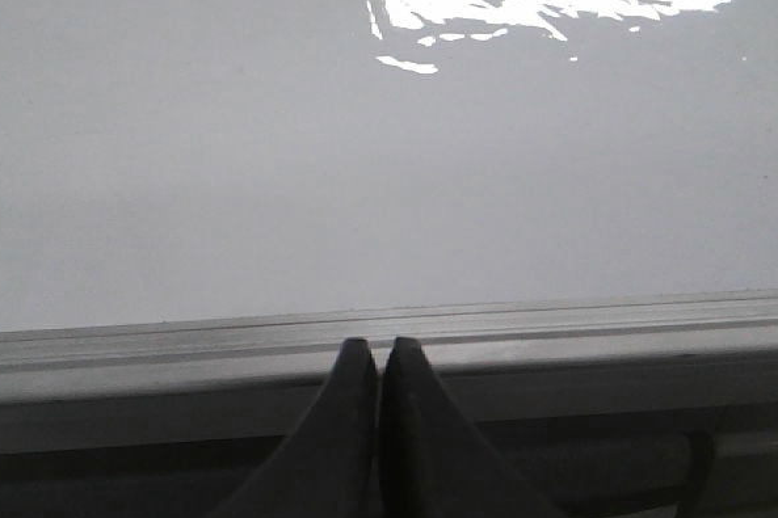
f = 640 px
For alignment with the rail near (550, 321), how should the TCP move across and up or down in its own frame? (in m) right by 0.051 m, down by 0.027 m
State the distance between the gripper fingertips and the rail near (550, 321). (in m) 0.088 m
